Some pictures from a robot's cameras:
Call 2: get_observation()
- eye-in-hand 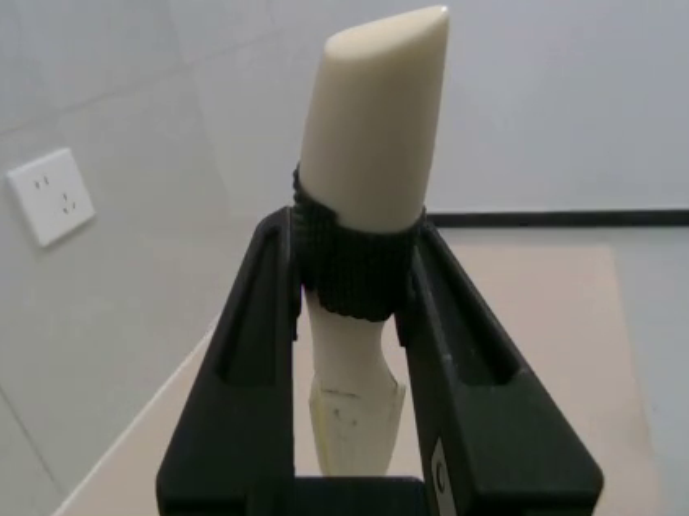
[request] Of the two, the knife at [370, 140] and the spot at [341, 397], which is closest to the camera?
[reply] The knife at [370, 140].
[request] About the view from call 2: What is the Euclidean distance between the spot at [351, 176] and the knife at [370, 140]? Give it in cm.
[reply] About 0.7 cm.
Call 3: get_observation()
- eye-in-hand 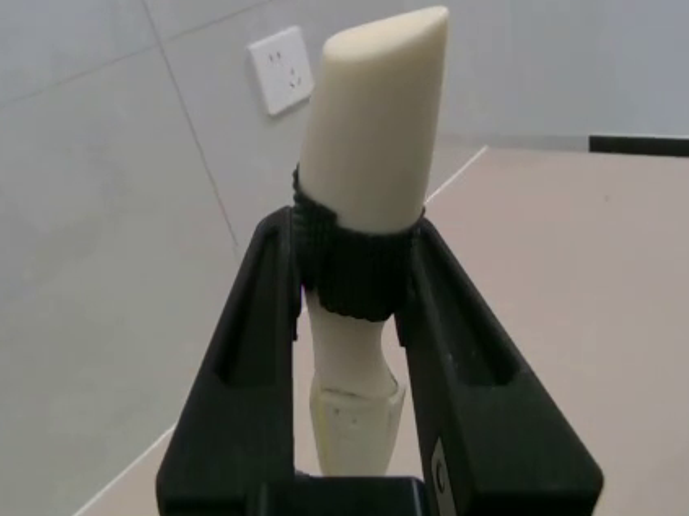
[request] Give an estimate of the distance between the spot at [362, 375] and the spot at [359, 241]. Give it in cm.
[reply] About 3.7 cm.
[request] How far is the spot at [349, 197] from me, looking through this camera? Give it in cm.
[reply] About 9.1 cm.
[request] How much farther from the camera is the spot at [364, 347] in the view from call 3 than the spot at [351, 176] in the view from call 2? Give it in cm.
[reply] 2.8 cm.
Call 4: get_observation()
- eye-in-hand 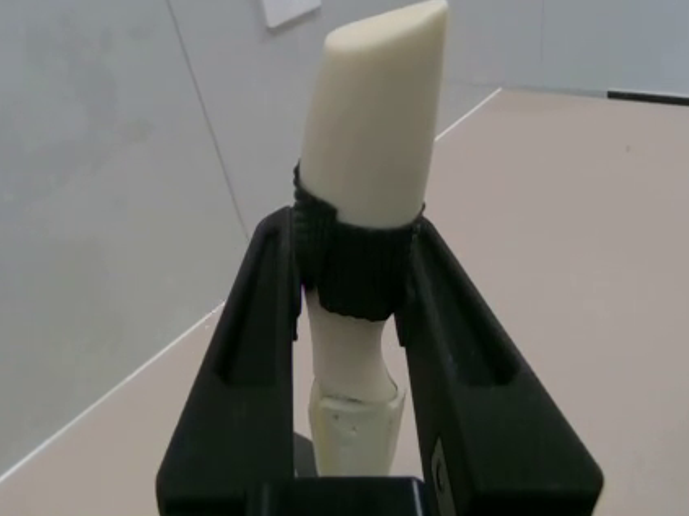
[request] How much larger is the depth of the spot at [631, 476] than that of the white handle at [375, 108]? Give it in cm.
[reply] About 27.5 cm.
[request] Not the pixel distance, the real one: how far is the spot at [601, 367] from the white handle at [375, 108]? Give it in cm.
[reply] About 40.5 cm.
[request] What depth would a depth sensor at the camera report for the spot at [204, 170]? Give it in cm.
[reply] About 44.9 cm.
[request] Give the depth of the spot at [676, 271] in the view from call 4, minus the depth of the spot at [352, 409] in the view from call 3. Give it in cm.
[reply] 36.6 cm.
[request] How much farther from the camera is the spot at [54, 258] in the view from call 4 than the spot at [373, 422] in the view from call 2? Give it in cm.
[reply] 24.5 cm.
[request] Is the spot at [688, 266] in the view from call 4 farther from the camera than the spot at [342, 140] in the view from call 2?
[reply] Yes.
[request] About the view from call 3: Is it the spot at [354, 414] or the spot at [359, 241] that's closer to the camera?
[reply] The spot at [359, 241].
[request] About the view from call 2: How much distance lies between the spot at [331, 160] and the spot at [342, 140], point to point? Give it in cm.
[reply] About 0.4 cm.
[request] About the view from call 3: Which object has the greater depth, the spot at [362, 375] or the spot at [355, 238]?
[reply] The spot at [362, 375].
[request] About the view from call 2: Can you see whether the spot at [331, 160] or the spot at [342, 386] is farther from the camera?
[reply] The spot at [342, 386].
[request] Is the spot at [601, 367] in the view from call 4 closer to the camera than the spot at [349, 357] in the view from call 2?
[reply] No.
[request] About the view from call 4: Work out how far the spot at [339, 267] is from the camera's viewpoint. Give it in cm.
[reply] About 9.6 cm.
